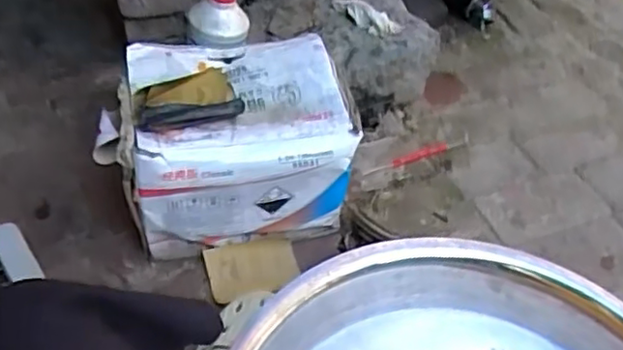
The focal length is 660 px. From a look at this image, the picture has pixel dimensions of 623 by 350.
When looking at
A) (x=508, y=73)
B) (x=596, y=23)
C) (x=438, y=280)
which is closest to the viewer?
(x=438, y=280)

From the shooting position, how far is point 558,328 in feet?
2.943

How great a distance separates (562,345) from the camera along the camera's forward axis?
2.948 ft

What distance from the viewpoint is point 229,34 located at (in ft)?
3.379

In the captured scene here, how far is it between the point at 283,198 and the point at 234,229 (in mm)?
92

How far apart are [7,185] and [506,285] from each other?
2.729 ft

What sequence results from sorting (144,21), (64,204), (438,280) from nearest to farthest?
(438,280) < (64,204) < (144,21)

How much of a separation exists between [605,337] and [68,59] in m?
1.108

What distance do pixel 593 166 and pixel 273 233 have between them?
633 millimetres

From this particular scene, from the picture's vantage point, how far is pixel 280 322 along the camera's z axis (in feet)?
2.583

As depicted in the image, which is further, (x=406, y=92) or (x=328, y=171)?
(x=406, y=92)

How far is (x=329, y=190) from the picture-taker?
39.16 inches

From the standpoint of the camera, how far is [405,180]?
1181 millimetres

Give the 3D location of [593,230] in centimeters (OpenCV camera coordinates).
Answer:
(48.2, 9.5, 112.7)

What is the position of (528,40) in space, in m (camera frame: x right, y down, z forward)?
(0.520, -0.323, 1.579)

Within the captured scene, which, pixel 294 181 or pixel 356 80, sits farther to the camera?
pixel 356 80

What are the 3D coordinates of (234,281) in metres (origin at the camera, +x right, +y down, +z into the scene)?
(-0.120, 0.167, 1.030)

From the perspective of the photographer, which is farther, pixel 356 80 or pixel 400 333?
pixel 356 80

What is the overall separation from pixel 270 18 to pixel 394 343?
0.617 meters

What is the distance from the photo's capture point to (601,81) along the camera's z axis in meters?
1.449

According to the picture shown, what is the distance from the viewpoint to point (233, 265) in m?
1.023

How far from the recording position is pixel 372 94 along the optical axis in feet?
3.995

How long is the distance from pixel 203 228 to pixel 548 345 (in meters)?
0.513
